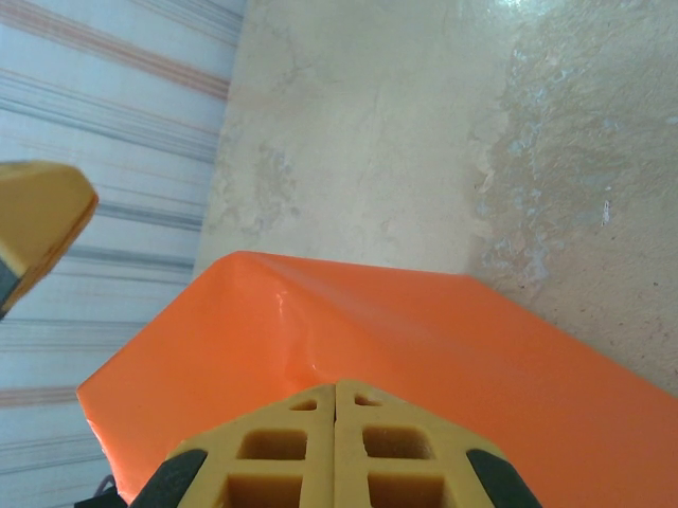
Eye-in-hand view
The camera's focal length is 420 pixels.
viewer distance to the surface at (630, 214) ... 191 mm
nearer to lens (the surface at (342, 193) / the surface at (547, 71)) ... The surface at (547, 71)
the surface at (375, 167) vs the surface at (623, 314) nearer ... The surface at (623, 314)
which nearer the surface at (70, 386) or the surface at (575, 344) ... The surface at (575, 344)
the surface at (70, 386) to the surface at (575, 344) dist ... 718 mm
